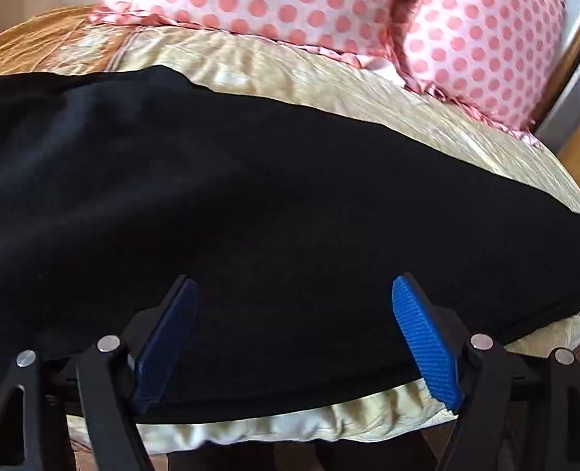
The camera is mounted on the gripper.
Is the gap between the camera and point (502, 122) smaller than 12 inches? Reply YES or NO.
NO
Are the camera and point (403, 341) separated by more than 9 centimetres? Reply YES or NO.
YES
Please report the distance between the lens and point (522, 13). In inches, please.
Approximately 14.4 inches
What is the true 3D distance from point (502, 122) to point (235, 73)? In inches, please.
Approximately 22.4 inches
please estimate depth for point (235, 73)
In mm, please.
Approximately 301 millimetres
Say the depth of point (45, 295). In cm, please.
Approximately 10.6 centimetres
